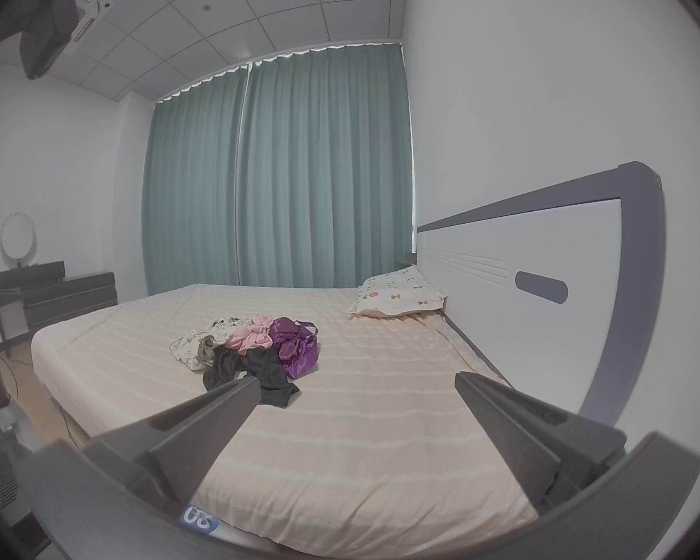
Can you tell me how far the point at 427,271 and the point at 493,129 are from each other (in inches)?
33.01

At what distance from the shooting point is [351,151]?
1.75 meters

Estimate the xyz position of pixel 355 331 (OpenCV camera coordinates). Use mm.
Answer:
(23, 201, 823)

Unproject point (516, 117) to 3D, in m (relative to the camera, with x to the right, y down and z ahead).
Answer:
(0.387, -0.372, 0.333)

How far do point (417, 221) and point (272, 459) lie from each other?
1.62 meters

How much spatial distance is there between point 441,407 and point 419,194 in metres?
1.39

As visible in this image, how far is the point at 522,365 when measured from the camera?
1.180 ft

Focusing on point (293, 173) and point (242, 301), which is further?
point (293, 173)

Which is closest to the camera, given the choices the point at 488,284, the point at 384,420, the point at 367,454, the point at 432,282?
the point at 367,454

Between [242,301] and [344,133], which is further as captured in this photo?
[344,133]

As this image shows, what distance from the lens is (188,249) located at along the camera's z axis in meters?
2.09

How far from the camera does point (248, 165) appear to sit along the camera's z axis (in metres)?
1.85

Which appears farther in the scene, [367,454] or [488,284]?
[488,284]

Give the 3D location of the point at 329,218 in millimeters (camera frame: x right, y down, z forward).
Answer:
(-183, -549, 1879)

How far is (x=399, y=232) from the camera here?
6.150 feet

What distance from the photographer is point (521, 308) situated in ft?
1.26

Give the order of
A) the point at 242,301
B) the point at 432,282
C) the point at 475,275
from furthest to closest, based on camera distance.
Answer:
the point at 242,301 > the point at 432,282 > the point at 475,275

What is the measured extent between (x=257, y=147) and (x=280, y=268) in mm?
1240

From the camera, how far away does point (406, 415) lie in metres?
0.39

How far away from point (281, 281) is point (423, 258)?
135.6 cm

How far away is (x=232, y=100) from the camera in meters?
1.72

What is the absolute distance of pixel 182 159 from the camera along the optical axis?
6.231 ft

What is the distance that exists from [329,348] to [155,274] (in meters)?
2.94
